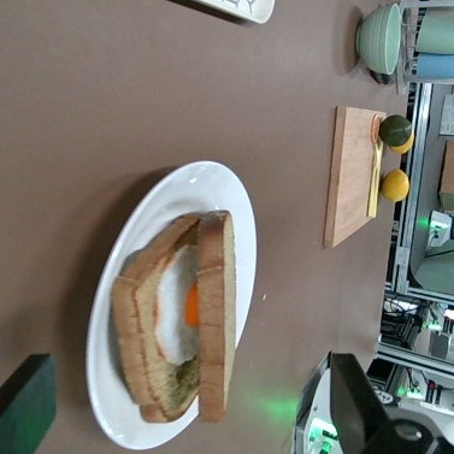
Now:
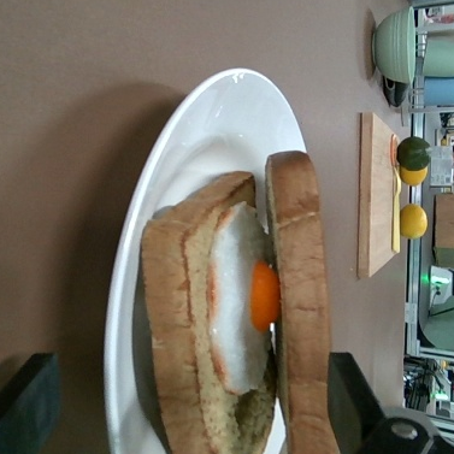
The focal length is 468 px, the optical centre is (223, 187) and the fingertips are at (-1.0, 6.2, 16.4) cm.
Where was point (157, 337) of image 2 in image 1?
[121, 338]
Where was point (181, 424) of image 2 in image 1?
[136, 383]
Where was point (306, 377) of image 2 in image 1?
[209, 362]
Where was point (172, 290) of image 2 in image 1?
[128, 317]
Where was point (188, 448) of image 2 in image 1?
[141, 395]
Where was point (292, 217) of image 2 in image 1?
[206, 269]
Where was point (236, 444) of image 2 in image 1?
[174, 392]
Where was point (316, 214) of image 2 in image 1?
[220, 269]
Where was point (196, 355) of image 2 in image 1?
[144, 348]
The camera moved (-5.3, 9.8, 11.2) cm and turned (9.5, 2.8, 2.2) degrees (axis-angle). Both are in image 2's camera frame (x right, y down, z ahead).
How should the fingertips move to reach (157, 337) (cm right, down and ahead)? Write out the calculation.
In image 1: (121, 338)
Lens distortion: small
Without the rotation = (121, 338) rotated by (-9.5, -2.8, -2.2) degrees = (96, 437)
Parallax in y = 437 − 337 = 100 px
Pixels from centre = 437 − 187 = 250 px
Depth = (focal length × move down − pixels from centre × move ahead) / parallax = (468 × 9.8 − 250 × 11.2) / 100 = (4586.4 − 2800) / 100 = 1786.4 / 100 = 17.9 cm
Right of the camera = (x − centre x) × depth / focal length = (157 − 223) × 17.9 / 468 = -2.5 cm
Down from the camera = (y − centre y) × depth / focal length = (337 − 187) × 17.9 / 468 = 5.7 cm
Offset = (right, down, depth) − fingertips = (-2.5, 5.7, 17.9) − (-1.0, 6.2, 16.4) = (-1.5, -0.5, 1.5) cm
Between the fingers? no
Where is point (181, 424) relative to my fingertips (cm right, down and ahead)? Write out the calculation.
In image 1: (136, 383)
Lens distortion: small
Without the rotation = (136, 383) rotated by (-9.5, -2.8, -2.2) degrees = (113, 489)
Parallax in x = 113 − 181 = -68 px
Pixels from centre = 113 − 223 = -110 px
Depth = (focal length × move right − pixels from centre × move ahead) / parallax = (468 × (-5.3) − (-110) × 11.2) / (-68) = (-2480.4 − (-1232)) / (-68) = -1248.4 / (-68) = 18.4 cm
Right of the camera = (x − centre x) × depth / focal length = (181 − 223) × 18.4 / 468 = -1.7 cm
Down from the camera = (y − centre y) × depth / focal length = (424 − 187) × 18.4 / 468 = 9.3 cm
Offset = (right, down, depth) − fingertips = (-1.7, 9.3, 18.4) − (-1.0, 6.2, 16.4) = (-0.7, 3.1, 2.0) cm
Between the fingers? no
